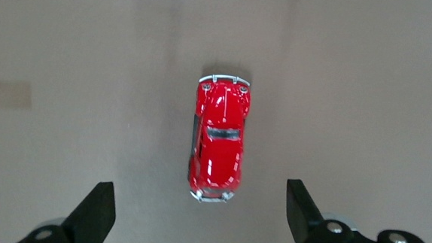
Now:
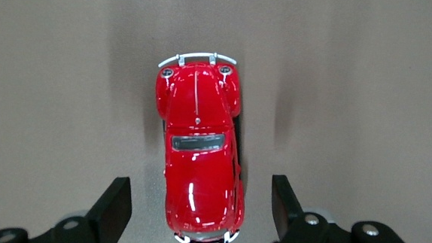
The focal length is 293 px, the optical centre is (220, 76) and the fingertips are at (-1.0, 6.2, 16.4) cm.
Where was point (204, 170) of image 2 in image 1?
[223, 152]
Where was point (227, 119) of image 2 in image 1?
[241, 121]
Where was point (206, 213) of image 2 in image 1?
[219, 178]
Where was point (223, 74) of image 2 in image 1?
[241, 92]
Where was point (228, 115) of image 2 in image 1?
[242, 118]
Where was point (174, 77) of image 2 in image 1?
[211, 90]
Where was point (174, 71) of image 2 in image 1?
[210, 86]
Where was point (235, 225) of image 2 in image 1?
[234, 188]
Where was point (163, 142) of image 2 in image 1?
[191, 127]
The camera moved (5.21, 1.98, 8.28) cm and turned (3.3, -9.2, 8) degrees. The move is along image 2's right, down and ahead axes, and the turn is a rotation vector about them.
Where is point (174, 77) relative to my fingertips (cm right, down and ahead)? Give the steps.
Same point in image 1: (211, 90)
Lens distortion: small
Without the rotation = (211, 90) rotated by (-3.3, 9.2, -8) degrees = (261, 105)
Disparity in x = 261 − 174 = 87 px
Pixels from centre = 261 − 220 = 41 px
Depth = (focal length × move right − pixels from centre × move ahead) ÷ disparity = (293 × 5.21 − 41 × 8.28) ÷ 87 = (1526.53 − 339.48) ÷ 87 = 1187.05 ÷ 87 = 13.6 cm
Right of the camera = (x − centre x) × depth ÷ focal length = (174 − 220) × 13.6 ÷ 293 = -2.1 cm
Down from the camera = (y − centre y) × depth ÷ focal length = (77 − 76) × 13.6 ÷ 293 = 0.0 cm
From the fingertips = (right, down, depth) − fingertips = (-2.1, 0.0, 13.6) − (-1.0, 6.2, 16.4) = (-1.1, -6.2, -2.8) cm
Between the fingers? no
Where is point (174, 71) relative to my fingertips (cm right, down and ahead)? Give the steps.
Same point in image 1: (210, 86)
Lens distortion: small
Without the rotation = (210, 86) rotated by (-3.3, 9.2, -8) degrees = (260, 101)
Disparity in x = 260 − 174 = 86 px
Pixels from centre = 260 − 220 = 40 px
Depth = (focal length × move right − pixels from centre × move ahead) ÷ disparity = (293 × 5.21 − 40 × 8.28) ÷ 86 = (1526.53 − 331.2) ÷ 86 = 1195.33 ÷ 86 = 13.9 cm
Right of the camera = (x − centre x) × depth ÷ focal length = (174 − 220) × 13.9 ÷ 293 = -2.2 cm
Down from the camera = (y − centre y) × depth ÷ focal length = (71 − 76) × 13.9 ÷ 293 = -0.2 cm
From the fingertips = (right, down, depth) − fingertips = (-2.2, -0.2, 13.9) − (-1.0, 6.2, 16.4) = (-1.2, -6.4, -2.5) cm
Between the fingers? no
